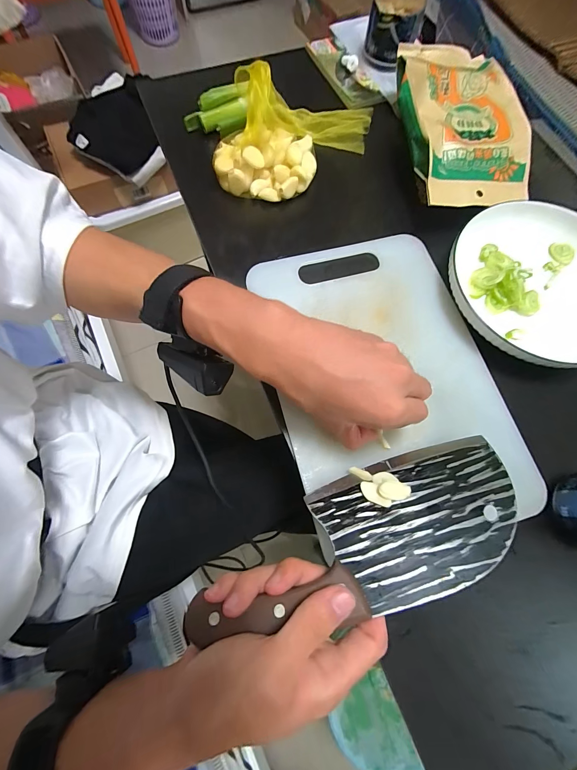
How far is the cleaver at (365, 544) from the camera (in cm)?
21.1
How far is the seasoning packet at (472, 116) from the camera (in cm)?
33.5
